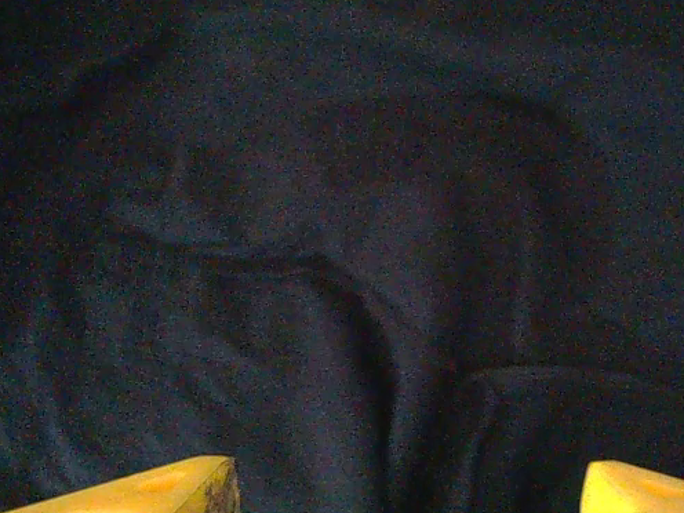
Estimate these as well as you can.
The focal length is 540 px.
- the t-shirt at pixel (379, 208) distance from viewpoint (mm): 240
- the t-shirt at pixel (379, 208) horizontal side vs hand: left
